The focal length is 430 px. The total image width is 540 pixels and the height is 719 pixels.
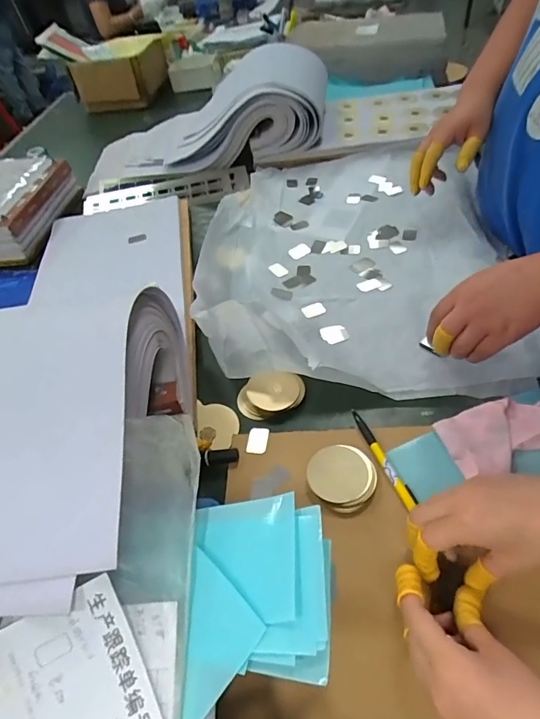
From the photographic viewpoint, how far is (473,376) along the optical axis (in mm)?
500

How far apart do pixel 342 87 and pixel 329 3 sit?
71.0 cm

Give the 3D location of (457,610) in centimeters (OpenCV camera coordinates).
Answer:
(14.7, 19.7, 33.4)

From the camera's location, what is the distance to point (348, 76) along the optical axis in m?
1.003

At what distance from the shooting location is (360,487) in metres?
0.420

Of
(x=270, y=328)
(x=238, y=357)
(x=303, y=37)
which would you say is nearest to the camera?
(x=238, y=357)

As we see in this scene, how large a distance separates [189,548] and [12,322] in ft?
0.975

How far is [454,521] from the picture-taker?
329mm

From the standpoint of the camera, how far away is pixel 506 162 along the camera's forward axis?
23.66 inches

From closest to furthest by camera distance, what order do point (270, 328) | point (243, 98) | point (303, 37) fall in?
point (270, 328) → point (243, 98) → point (303, 37)

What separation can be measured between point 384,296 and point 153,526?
0.447m

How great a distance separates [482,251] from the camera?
65.0cm

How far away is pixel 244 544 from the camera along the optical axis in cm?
33.9

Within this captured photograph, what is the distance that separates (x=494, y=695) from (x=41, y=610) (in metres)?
0.300

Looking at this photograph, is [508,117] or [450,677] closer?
[450,677]

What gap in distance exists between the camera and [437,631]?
0.297 meters

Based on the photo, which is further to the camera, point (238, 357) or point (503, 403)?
point (238, 357)

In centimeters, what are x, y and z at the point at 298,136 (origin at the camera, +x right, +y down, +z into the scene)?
(5.6, -43.8, 83.7)

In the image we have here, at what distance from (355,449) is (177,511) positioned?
192 millimetres

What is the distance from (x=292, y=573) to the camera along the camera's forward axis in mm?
312

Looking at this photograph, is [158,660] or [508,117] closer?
[158,660]

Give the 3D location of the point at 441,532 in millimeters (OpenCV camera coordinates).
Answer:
(134, 135, 333)

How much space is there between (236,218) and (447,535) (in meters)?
0.635
